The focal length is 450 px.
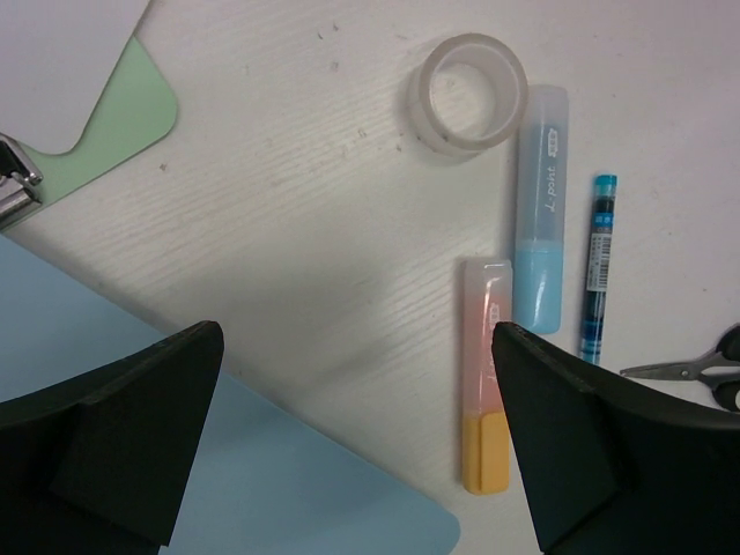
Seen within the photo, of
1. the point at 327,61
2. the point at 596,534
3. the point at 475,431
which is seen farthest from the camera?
the point at 475,431

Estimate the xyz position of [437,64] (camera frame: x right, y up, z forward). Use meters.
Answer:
(0.027, 0.092, 0.188)

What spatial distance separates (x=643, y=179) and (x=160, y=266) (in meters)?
0.24

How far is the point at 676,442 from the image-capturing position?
2.41 inches

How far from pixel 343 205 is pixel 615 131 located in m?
0.15

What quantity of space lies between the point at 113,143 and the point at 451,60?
14.8 centimetres

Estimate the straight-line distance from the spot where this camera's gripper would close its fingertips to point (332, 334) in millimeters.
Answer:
61

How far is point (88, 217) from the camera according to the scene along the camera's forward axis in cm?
18.0

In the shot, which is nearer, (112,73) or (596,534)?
(596,534)

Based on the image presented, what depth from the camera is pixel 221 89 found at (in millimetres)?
187

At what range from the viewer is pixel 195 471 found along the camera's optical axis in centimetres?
19.1

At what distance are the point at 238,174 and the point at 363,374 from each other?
0.349 feet

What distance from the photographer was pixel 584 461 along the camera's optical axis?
0.09 m

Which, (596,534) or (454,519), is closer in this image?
(596,534)

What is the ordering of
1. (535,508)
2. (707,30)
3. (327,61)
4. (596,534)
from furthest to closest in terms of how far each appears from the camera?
(707,30)
(327,61)
(535,508)
(596,534)

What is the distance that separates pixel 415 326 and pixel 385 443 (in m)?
0.06

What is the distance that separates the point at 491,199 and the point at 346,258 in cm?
7.7

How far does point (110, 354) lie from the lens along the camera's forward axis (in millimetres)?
178

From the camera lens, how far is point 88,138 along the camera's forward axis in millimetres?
176

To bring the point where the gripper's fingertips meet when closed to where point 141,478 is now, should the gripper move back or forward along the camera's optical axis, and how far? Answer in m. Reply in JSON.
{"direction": "back", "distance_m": 0.049}

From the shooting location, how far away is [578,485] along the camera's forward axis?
90mm

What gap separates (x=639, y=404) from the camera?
8.0 centimetres

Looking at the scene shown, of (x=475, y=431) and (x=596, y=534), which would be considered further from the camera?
(x=475, y=431)

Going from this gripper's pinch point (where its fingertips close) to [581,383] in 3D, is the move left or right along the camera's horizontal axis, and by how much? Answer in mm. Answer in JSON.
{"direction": "right", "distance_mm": 49}

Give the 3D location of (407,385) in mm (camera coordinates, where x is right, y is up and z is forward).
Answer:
(17, -50, 220)

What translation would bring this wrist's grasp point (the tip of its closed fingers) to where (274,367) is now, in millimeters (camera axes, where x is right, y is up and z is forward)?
(-39, -21, 55)

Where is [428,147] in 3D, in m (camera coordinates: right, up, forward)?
(0.026, 0.063, 0.210)
